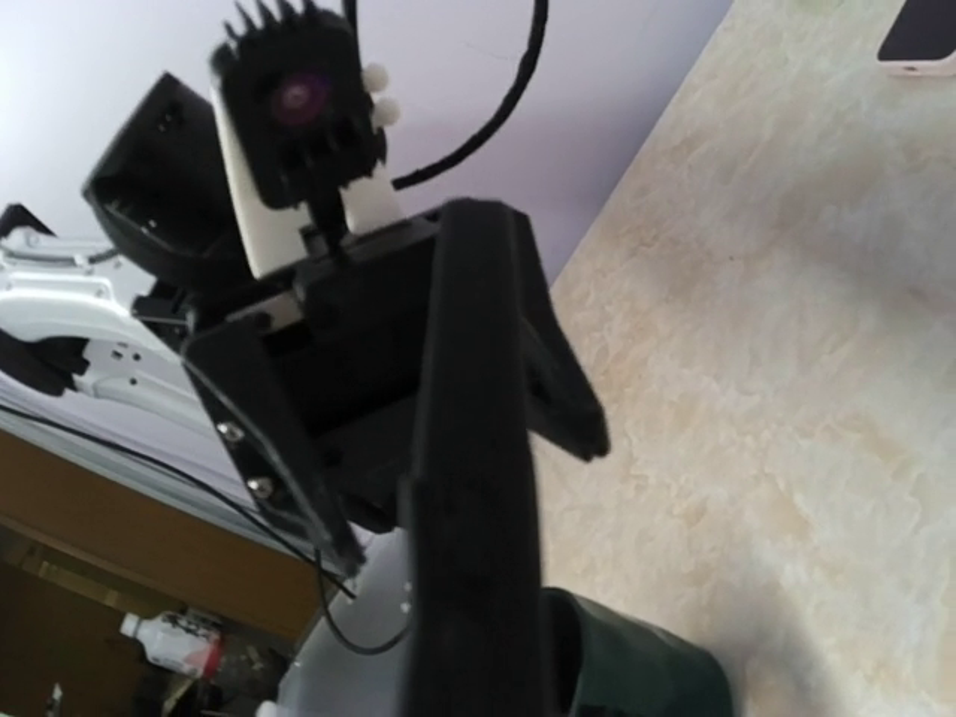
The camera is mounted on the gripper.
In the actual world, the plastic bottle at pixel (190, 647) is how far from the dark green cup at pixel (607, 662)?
Around 84.3 cm.

